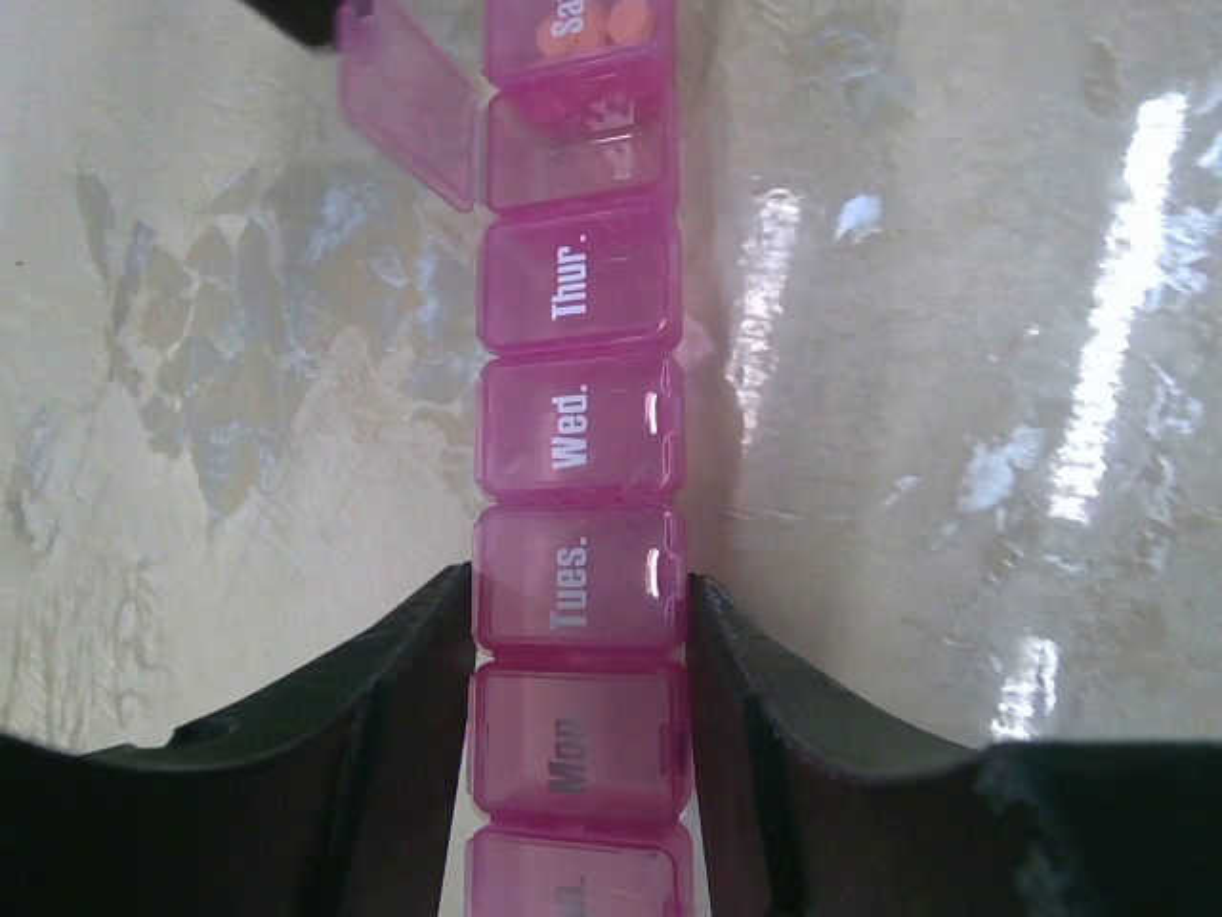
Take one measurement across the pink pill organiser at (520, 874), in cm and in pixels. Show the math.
Physical size ≈ 3.9 cm
Edge pixels: (466, 872), (690, 872)
Apparent size = 690 − 466 = 224 px
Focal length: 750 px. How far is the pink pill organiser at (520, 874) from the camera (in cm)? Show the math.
Depth = focal length × physical size ÷ apparent size = 750 × 3.9 ÷ 224 = 13.1 cm
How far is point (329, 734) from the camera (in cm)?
7.2
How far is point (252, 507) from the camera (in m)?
0.207
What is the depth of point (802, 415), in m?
0.159
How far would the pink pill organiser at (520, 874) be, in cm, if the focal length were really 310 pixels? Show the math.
Depth = focal length × physical size ÷ apparent size = 310 × 3.9 ÷ 224 = 5.4 cm
